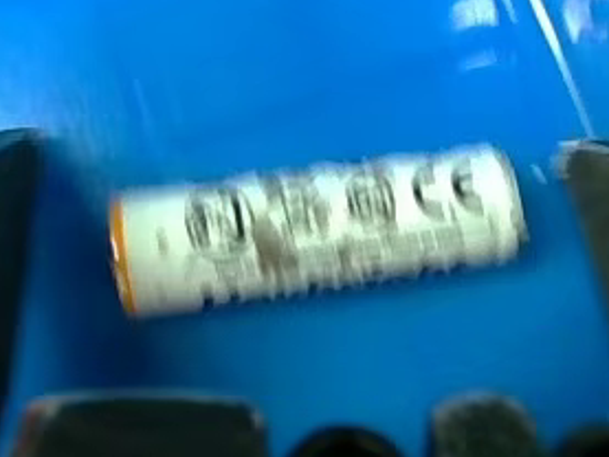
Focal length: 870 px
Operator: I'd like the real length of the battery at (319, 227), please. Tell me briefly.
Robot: Roughly 47 millimeters at its longest.
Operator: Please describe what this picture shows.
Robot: The picture shows a blurred view of a pale cylindrical battery with dark printed markings and an orange band at one end, lying on a blue surface with dark gripper parts at the edges of the frame.
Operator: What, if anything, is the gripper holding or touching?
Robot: Nothing, as far as is visible.
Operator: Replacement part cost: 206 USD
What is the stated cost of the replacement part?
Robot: The stated cost of the replacement part is 206 USD.
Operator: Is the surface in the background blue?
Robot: Yes, the surface in the background is blue.
